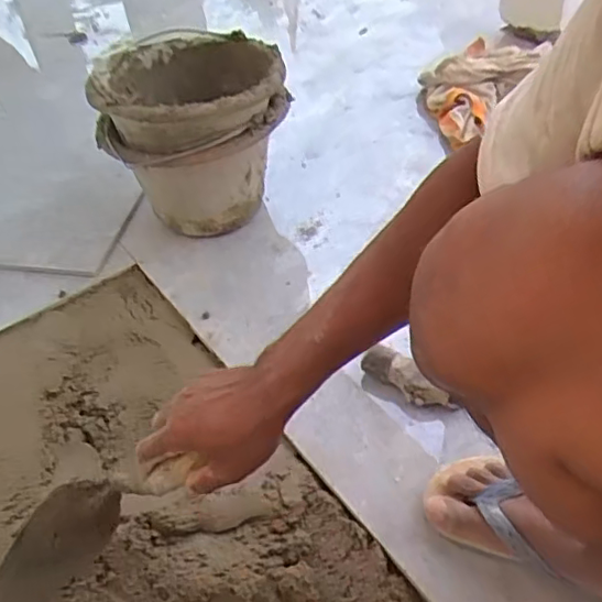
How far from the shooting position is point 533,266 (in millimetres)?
244

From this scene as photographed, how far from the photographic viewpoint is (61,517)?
0.52 meters

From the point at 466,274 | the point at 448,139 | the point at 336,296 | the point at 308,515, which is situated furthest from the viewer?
the point at 448,139

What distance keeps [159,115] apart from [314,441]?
416mm

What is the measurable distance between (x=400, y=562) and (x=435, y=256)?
0.41 meters

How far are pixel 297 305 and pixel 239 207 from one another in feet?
0.56

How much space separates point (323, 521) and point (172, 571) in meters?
0.15

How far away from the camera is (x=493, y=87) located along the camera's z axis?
1.11 meters

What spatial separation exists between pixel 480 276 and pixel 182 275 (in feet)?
2.22

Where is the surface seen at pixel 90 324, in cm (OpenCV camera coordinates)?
(-27.4, 3.0, 86.2)

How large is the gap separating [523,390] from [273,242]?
710mm

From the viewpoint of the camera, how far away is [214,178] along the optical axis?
846 mm

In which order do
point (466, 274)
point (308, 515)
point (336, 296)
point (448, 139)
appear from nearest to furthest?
point (466, 274)
point (336, 296)
point (308, 515)
point (448, 139)

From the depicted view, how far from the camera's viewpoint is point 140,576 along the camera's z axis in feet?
1.94

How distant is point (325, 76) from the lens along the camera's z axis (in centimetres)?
127.3

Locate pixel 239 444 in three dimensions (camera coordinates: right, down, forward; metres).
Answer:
(-0.046, 0.107, 0.497)

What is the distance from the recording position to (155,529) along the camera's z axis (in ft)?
2.08

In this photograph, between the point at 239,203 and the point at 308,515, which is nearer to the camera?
the point at 308,515

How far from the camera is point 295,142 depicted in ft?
3.62

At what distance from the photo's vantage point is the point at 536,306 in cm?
24.3

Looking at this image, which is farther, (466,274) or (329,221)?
(329,221)

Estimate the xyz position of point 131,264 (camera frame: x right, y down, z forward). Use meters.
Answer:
(-0.238, -0.051, 0.932)

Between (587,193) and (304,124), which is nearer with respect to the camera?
(587,193)
